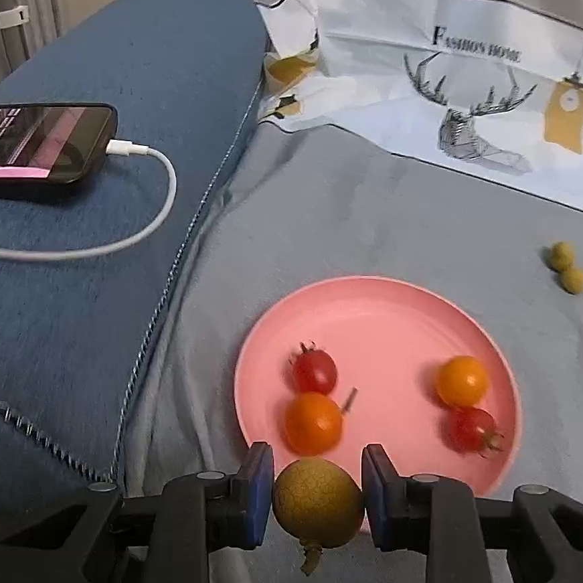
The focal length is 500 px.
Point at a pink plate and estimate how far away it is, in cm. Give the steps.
Position in the image: (387, 332)
Edges: (236, 365), (519, 395)
Span in pixels = sqrt((519 - 236)^2 + (395 - 365)^2) = 285 px
Physical span: about 20.0 cm
Distance = focal length * physical span / span in pixels = 500 * 20.0 / 285 = 35.1 cm
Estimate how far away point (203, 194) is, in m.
0.40
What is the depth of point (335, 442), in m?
0.31
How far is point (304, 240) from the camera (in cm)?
42.3
